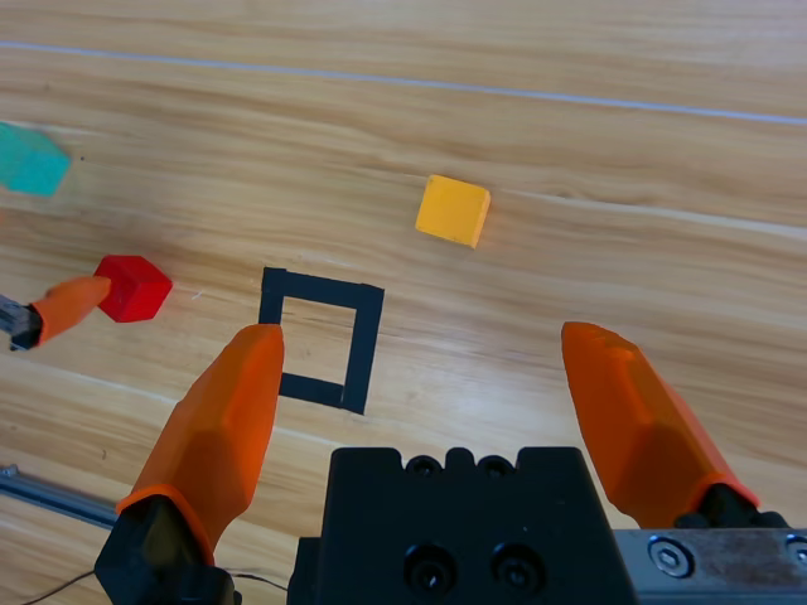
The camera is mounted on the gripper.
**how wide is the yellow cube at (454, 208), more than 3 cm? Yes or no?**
Yes

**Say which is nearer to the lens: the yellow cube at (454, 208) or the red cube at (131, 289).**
yellow cube

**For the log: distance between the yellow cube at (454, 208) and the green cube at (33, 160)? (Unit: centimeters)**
35.5

